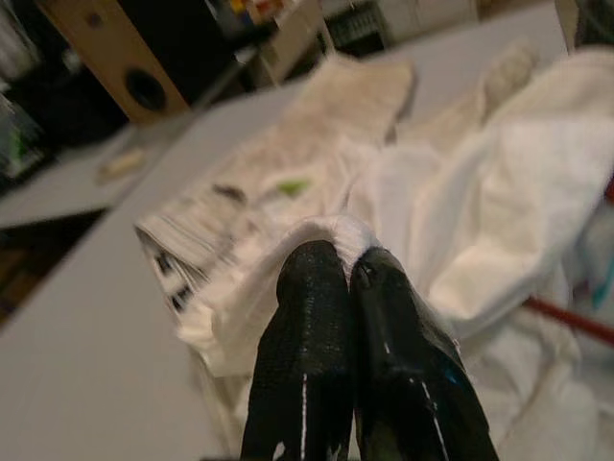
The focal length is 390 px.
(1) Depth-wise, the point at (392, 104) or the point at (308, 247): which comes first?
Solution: point at (308, 247)
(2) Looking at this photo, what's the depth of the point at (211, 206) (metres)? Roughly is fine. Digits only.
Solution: 0.48
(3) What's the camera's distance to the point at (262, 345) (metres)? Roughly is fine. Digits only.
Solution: 0.07
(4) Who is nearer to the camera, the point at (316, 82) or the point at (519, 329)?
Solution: point at (519, 329)
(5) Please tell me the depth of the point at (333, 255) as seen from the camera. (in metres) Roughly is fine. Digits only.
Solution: 0.08
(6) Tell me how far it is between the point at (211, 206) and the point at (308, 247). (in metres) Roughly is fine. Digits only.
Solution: 0.42
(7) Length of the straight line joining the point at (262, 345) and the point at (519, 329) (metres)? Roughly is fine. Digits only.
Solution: 0.17
